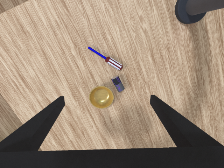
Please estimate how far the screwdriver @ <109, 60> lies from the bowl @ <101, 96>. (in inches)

About 5.4 in apart.

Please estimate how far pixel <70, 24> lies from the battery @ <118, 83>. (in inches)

About 9.2 in apart.

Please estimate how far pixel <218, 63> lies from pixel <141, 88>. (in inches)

About 10.7 in apart.

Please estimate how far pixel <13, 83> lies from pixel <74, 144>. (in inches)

About 12.7 in apart.

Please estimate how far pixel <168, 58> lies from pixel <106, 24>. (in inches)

About 9.0 in apart.

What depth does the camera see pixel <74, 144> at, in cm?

Approximately 55.2 cm.

